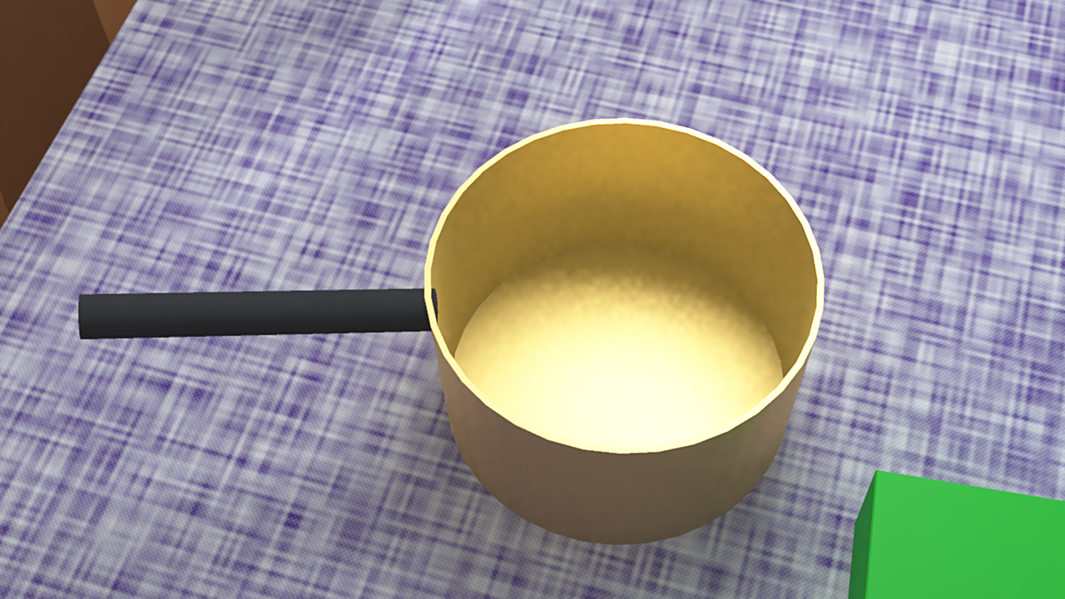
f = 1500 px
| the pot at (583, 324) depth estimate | 869mm |
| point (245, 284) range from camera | 893mm |
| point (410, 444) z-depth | 834mm |
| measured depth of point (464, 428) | 779mm |
